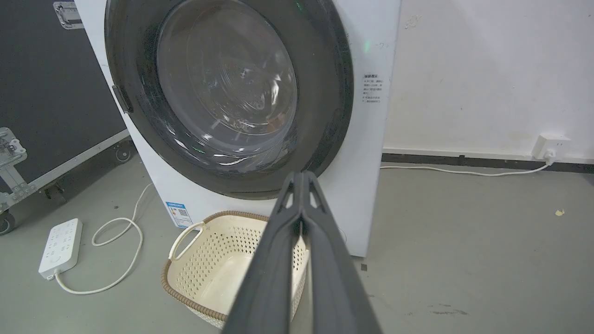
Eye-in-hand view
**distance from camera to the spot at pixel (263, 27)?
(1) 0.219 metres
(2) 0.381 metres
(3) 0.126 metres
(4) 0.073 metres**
2

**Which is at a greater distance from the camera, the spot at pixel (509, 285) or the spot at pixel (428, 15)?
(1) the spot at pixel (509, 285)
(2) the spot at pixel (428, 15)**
2

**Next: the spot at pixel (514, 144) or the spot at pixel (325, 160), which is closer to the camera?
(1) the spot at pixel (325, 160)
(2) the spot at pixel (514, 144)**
1

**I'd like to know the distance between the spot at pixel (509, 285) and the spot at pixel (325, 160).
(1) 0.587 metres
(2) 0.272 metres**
1

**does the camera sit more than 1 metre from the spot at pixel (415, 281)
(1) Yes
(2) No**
2

